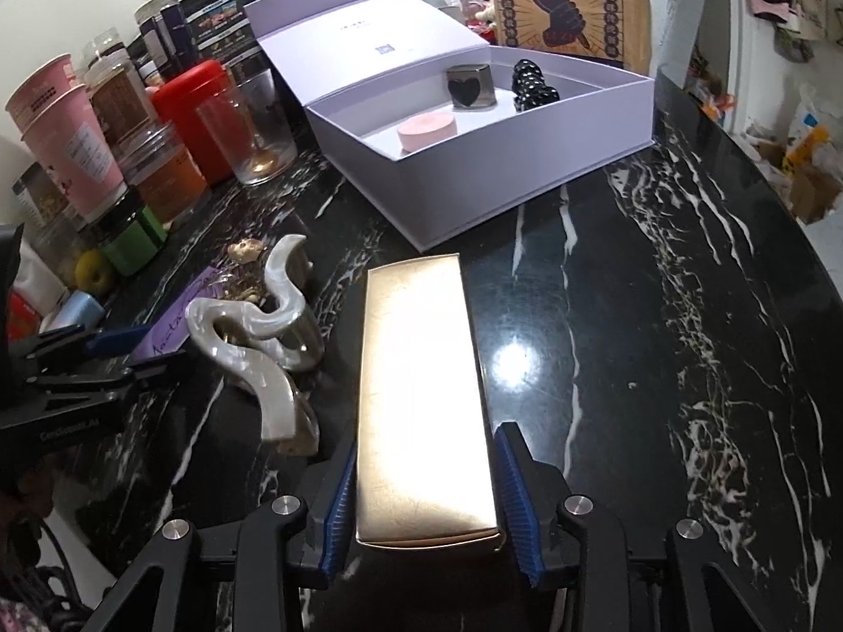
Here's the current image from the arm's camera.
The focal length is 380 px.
State whether the black heart lies to the right or left of the lilac card as seen in the image.
(A) left
(B) right
(B)
Image-space vertical direction needed to move the lilac card onto the black heart: up or down?
(A) down
(B) up
(B)
The gold box at (424, 470) is the target. Does the lilac card need to go farther from the camera or closer to it to reach it? Pick one.
(A) farther
(B) closer
(B)
In terms of the image's left and right, which way does the lilac card go to reach the gold box at (424, 470)?
(A) right
(B) left
(A)
is the black heart closer to the camera than the lilac card or farther? pick one please
(A) farther
(B) closer
(A)
Take the gold box at (424, 470) as the reference point: in the frame, is the lilac card up or down from it?
(A) down
(B) up
(B)
